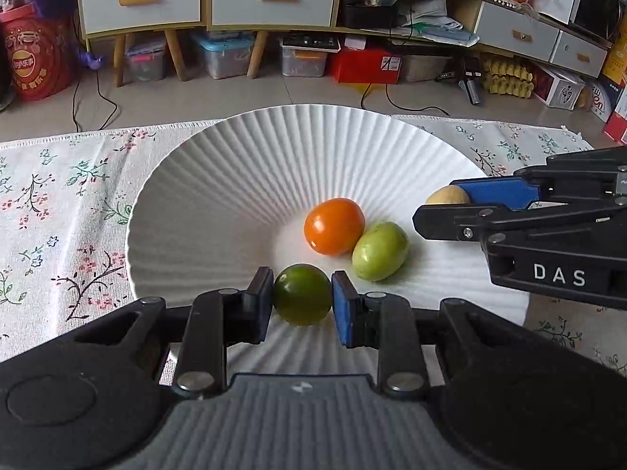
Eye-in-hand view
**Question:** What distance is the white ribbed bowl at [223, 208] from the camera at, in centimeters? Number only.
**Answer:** 19.8

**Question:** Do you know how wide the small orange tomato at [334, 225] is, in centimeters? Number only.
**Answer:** 3.3

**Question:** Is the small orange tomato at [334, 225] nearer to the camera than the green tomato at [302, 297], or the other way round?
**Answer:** green tomato

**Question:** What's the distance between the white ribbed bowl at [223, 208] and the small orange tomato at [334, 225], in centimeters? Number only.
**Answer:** 6.4

